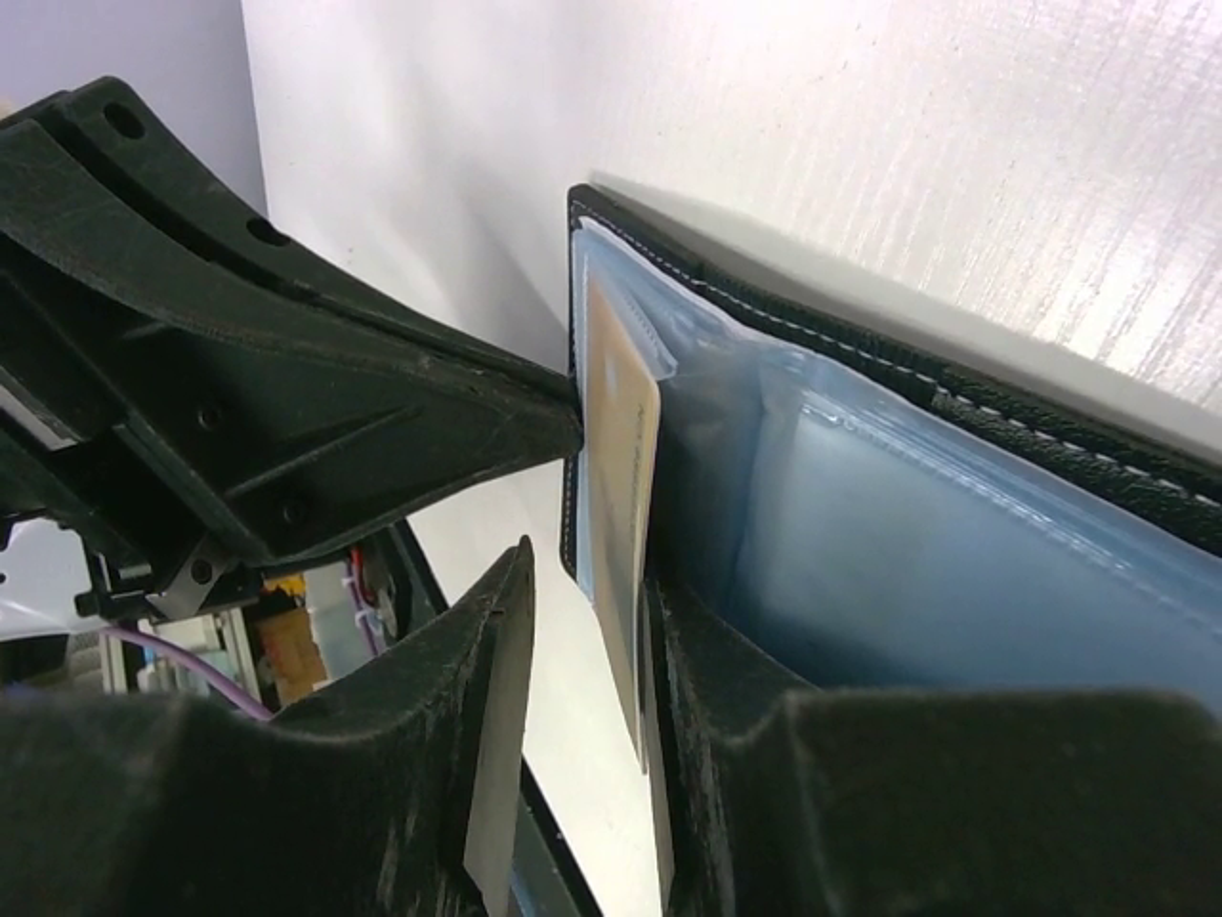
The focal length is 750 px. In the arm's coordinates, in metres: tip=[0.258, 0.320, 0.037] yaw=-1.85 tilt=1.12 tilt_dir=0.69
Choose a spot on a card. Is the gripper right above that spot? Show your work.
Card: at (621, 440)
Going straight down, the gripper lands at: (613, 554)
Error right in the picture: about 0.005 m
Error up in the picture: about 0.025 m
Picture right, in the arm's axes = (cos(yaw), sin(yaw)) = (cos(-1.85), sin(-1.85)) = (-0.276, -0.961)
Picture up, in the arm's axes = (-sin(yaw), cos(yaw)) = (0.961, -0.276)
Move = error right * picture right + error up * picture up = 0.005 * (-0.276, -0.961) + 0.025 * (0.961, -0.276) = (0.023, -0.012) m
Goal = tip + move = (0.258, 0.320) + (0.023, -0.012) = (0.281, 0.308) m
Distance to move = sqrt(0.023^2 + (-0.012)^2) = 0.026 m
Lined up (within 0.02 m)? 0.026 >= 0.02, so no
